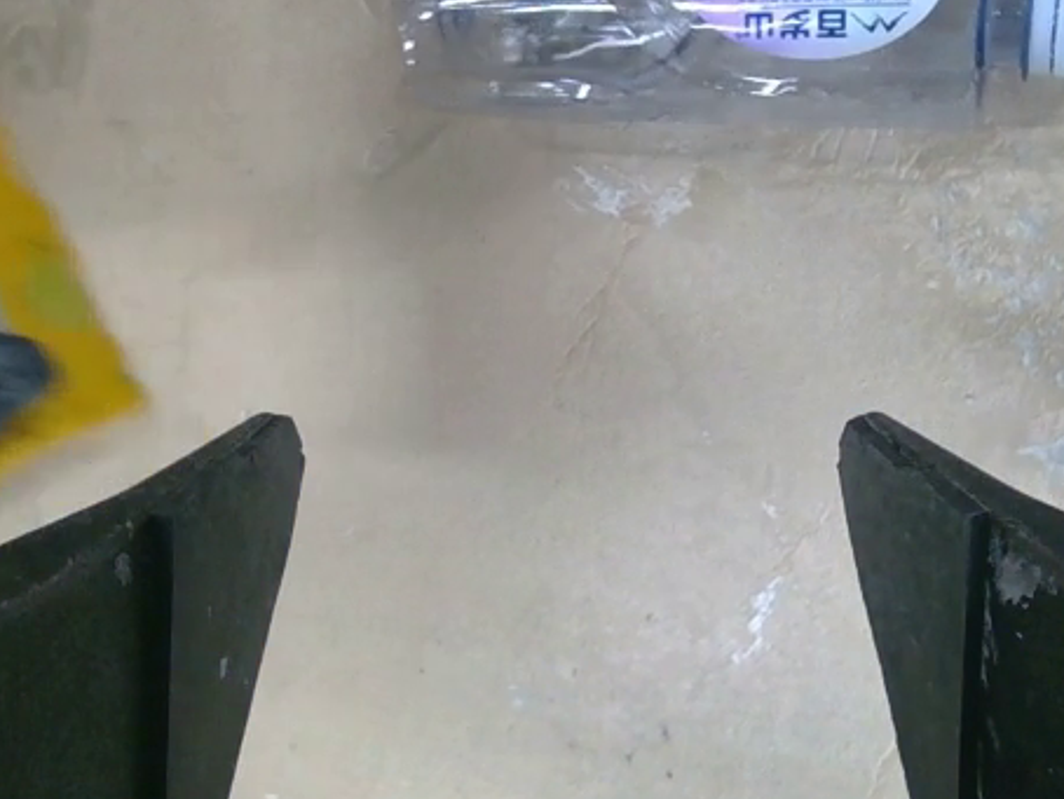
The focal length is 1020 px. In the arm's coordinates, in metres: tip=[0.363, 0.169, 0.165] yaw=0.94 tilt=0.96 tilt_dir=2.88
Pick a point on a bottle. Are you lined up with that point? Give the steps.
Bottle: pixel (833, 3)
Where the gripper would land, going straight down: (822, 373)
Gap right in the picture ≈ 0.017 m
Gap up in the picture ≈ 0.085 m
Picture right, in the arm's axes = (cos(yaw), sin(yaw)) = (cos(0.94), sin(0.94)) = (0.590, 0.808)
Picture up, in the arm's axes = (-sin(yaw), cos(yaw)) = (-0.808, 0.590)
Move = gap right × picture right + gap up × picture up = 0.017 × (0.590, 0.808) + 0.085 × (-0.808, 0.590) = (-0.059, 0.064) m
Target = tip + move = (0.363, 0.169) + (-0.059, 0.064) = (0.304, 0.233) m
Length of the move = √((-0.059)² + 0.064²) = 0.087 m
Lined up (within 0.02 m)? 0.087 ≥ 0.02, so no
